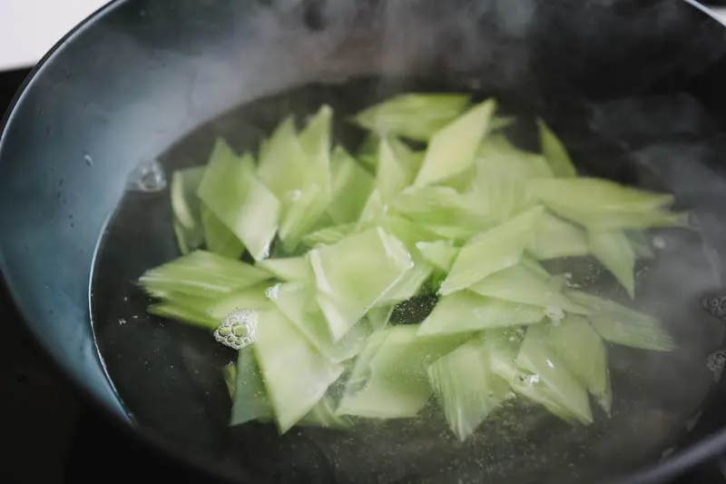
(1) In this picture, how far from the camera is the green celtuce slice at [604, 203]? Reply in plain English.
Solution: About 329 mm.
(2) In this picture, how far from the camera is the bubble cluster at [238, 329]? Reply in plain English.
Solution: About 294 mm.
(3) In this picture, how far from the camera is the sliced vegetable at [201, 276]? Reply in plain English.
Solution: About 303 mm.
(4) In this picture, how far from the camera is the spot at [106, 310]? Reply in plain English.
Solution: About 300 mm.
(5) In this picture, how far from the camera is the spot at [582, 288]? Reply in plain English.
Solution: About 308 mm.
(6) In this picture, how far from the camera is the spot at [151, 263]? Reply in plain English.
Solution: About 315 mm.
